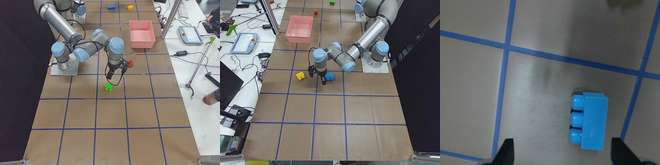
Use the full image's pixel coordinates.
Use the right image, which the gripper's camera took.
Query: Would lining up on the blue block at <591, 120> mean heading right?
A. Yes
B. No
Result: A.
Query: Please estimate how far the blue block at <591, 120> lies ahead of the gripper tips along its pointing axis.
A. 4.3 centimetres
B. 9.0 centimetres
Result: B.
